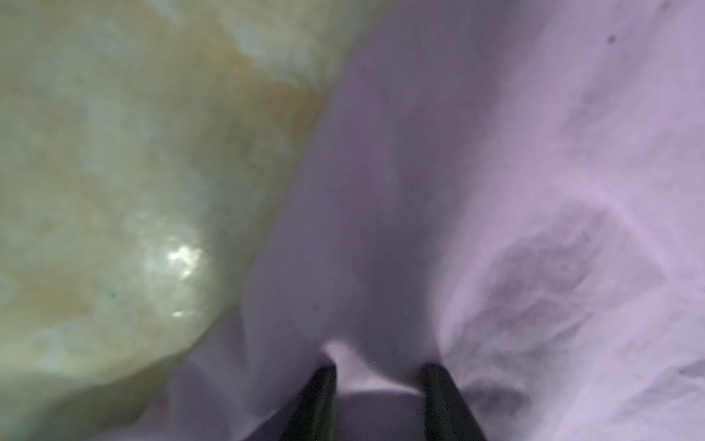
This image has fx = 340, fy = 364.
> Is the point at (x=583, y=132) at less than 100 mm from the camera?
yes
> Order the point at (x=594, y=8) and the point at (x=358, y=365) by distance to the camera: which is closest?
Pretty sure it's the point at (x=594, y=8).
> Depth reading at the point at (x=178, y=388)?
I'd say 99 mm.
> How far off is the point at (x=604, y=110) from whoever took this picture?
Its depth is about 72 mm.
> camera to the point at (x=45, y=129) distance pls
Somewhere near 73 mm.
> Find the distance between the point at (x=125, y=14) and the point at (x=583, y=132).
Roughly 100 mm.
